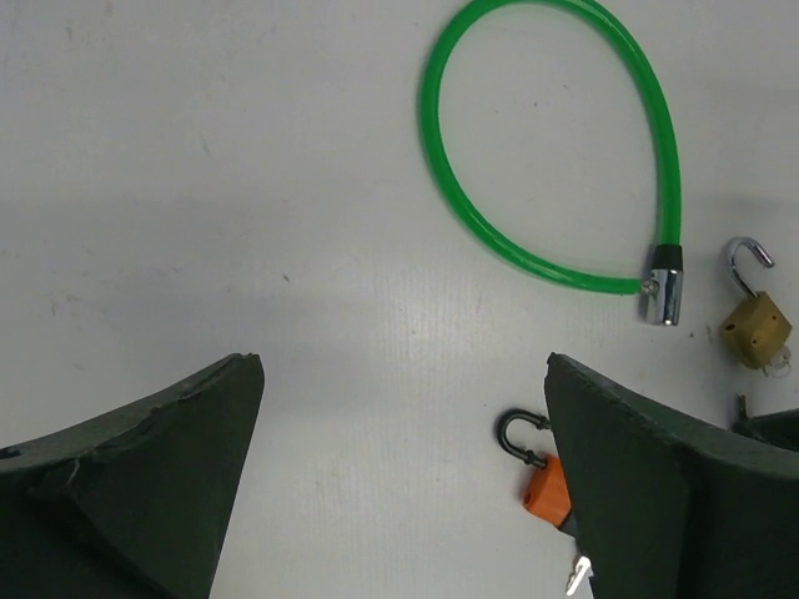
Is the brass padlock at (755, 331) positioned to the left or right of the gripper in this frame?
right

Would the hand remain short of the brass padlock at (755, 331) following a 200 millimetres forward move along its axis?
no

